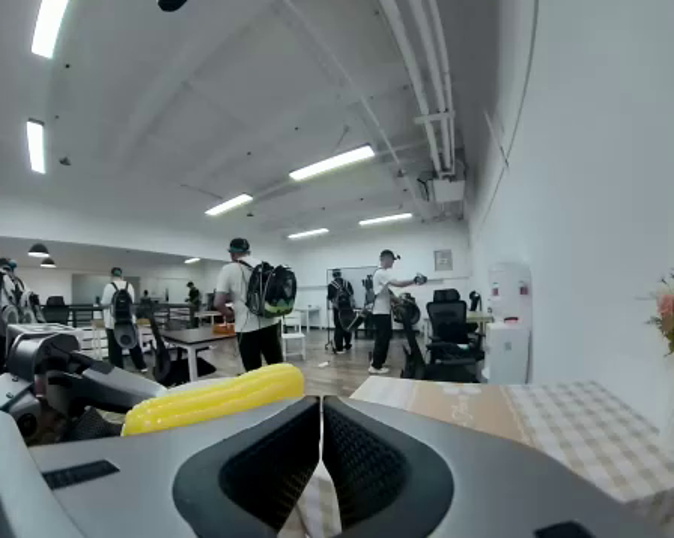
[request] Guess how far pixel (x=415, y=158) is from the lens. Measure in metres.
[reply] 3.418
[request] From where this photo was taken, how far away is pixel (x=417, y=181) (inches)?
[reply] 139.3
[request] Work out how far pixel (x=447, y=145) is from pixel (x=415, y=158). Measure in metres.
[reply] 1.181
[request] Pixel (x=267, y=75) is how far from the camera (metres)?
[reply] 2.111
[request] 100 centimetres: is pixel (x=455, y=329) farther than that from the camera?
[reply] Yes.
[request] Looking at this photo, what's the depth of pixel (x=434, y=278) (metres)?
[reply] 5.063
